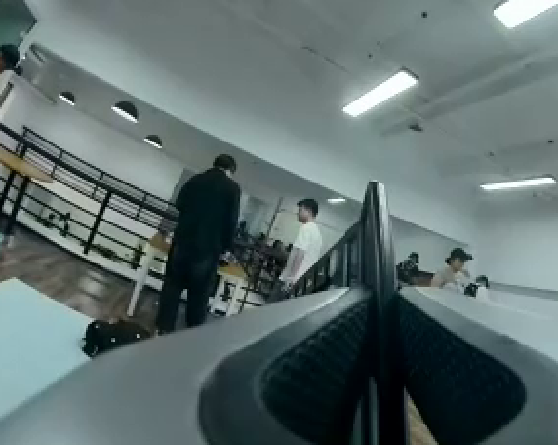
Which one is more distant from the lens: pixel (139,67) or pixel (342,116)? -> pixel (342,116)
I'd like the distance from the camera to pixel (160,38). (in centimeters) Say it as you would aloud. -> three hundred sixty-one centimetres
Quick one: pixel (315,26) or pixel (492,262), which is farther out from the camera? -> pixel (492,262)
